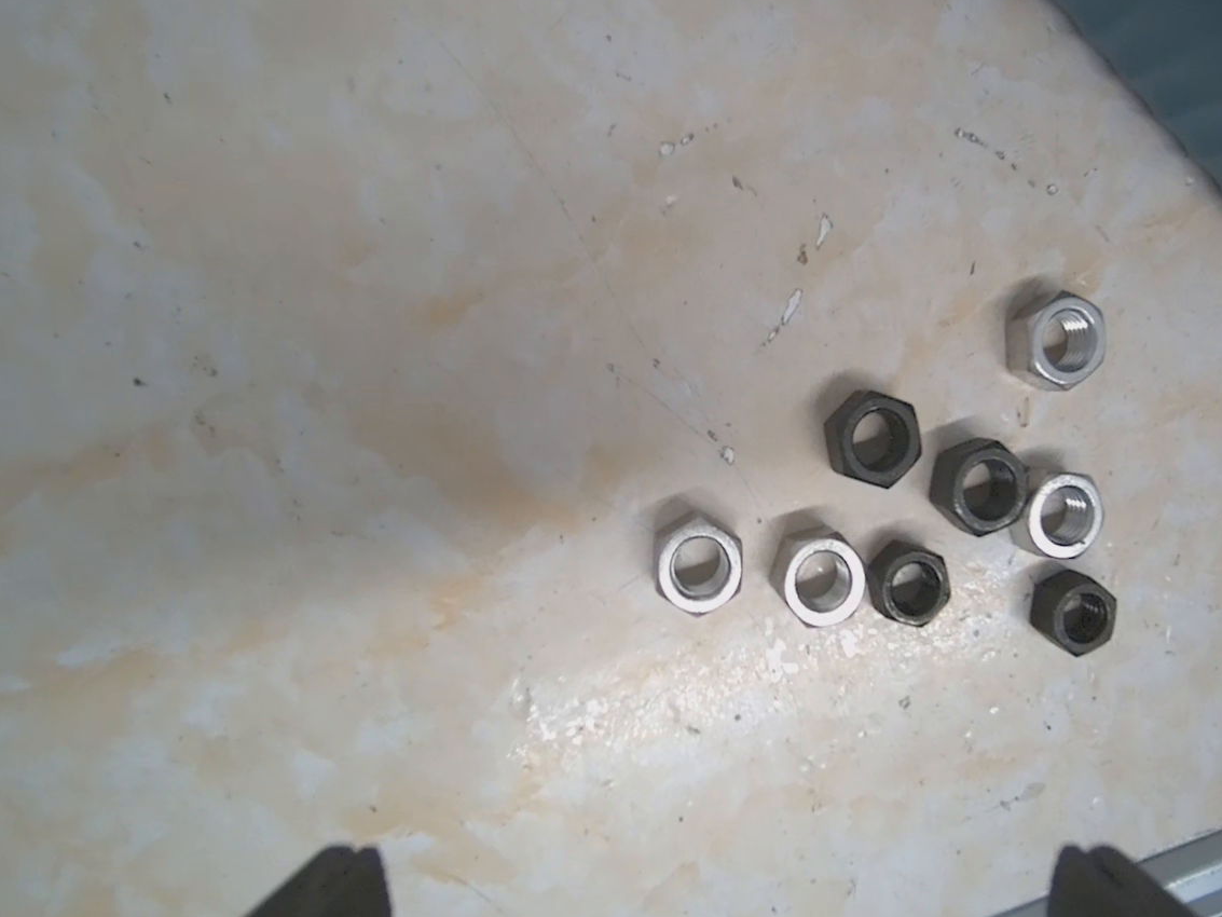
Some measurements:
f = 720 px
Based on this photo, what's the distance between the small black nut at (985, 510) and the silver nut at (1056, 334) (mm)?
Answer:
Approximately 54 millimetres
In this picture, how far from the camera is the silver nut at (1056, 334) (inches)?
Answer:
Approximately 8.4 inches
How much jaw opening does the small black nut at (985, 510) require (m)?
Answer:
Approximately 0.027 metres
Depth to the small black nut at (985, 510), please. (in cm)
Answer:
Approximately 21.0 centimetres
